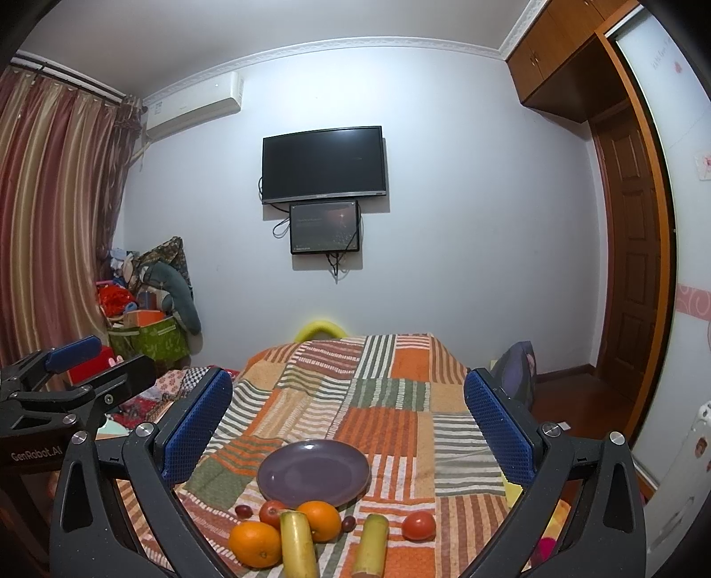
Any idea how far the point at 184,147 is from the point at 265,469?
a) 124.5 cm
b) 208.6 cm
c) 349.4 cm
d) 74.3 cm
b
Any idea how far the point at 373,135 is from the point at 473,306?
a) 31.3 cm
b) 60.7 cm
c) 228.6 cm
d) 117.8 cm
d
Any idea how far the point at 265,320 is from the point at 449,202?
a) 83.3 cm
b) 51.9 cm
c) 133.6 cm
c
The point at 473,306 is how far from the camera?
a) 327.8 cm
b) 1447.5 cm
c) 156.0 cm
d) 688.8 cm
c
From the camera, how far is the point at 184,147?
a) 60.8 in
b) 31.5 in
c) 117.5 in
a
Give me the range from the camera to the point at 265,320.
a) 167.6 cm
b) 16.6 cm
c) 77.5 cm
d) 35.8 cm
a
